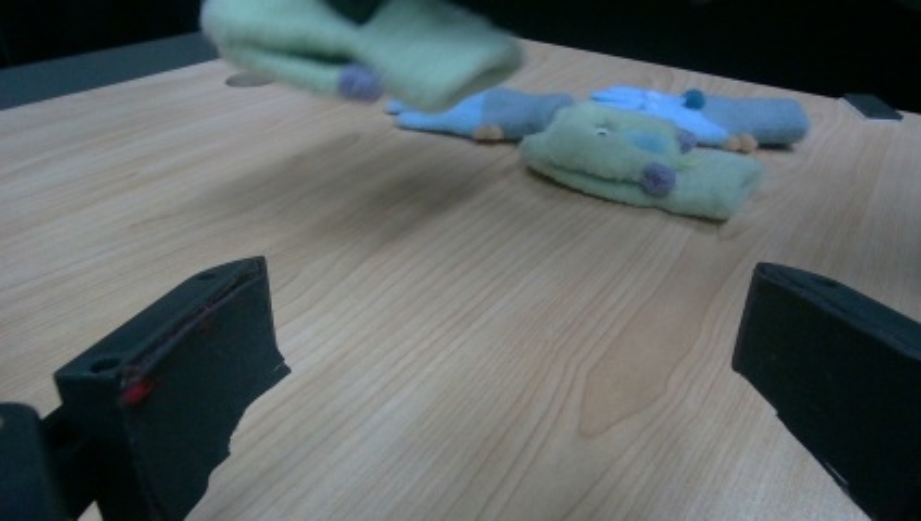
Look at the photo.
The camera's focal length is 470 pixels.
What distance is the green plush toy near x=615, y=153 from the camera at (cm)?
about 23.6 cm
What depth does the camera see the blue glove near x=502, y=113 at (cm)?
about 30.3 cm
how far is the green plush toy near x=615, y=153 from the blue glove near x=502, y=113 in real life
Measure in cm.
about 9.3 cm
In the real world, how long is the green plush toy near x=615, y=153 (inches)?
about 4.5 in
